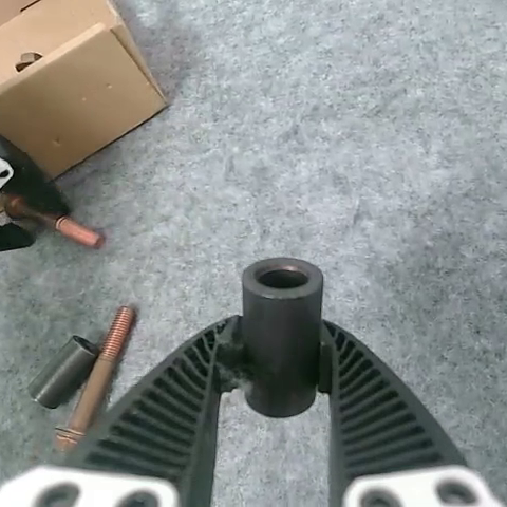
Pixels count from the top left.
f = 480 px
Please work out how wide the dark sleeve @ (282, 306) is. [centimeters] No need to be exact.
2
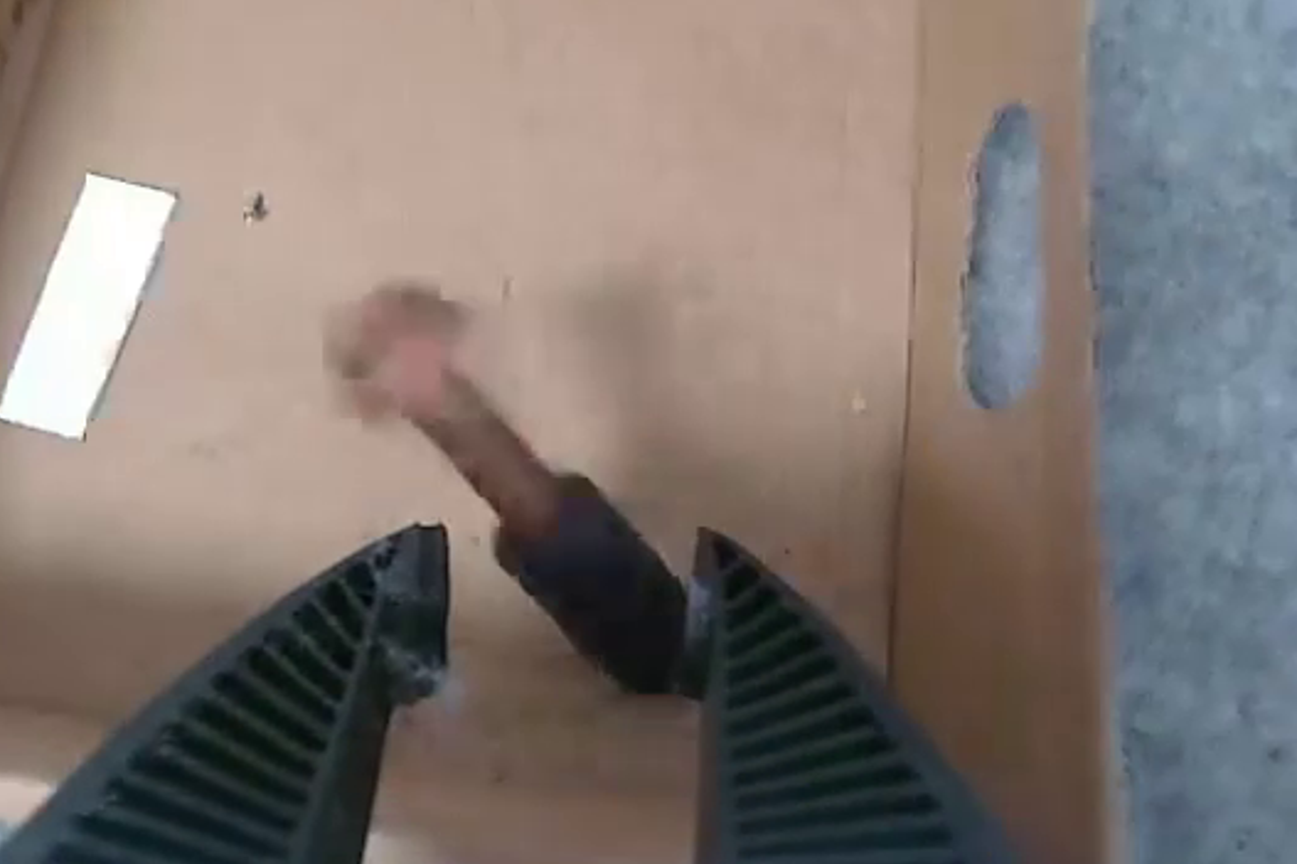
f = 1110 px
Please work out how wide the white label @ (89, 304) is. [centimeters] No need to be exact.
2
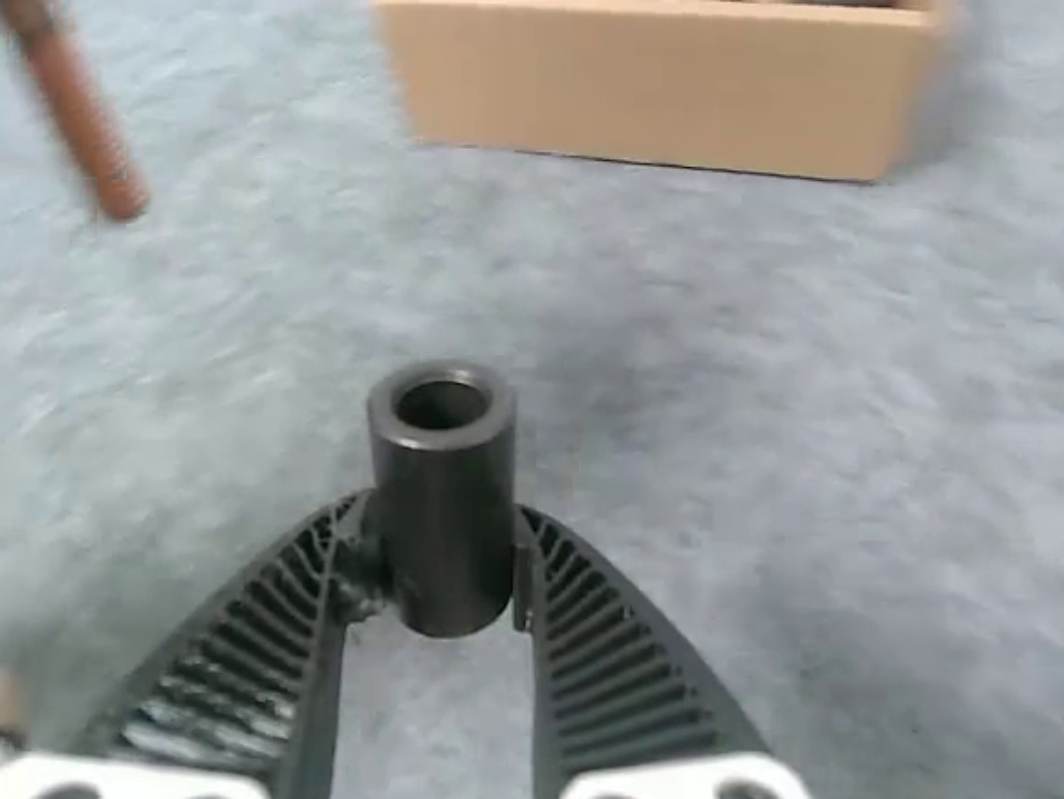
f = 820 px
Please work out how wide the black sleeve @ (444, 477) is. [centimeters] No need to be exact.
2
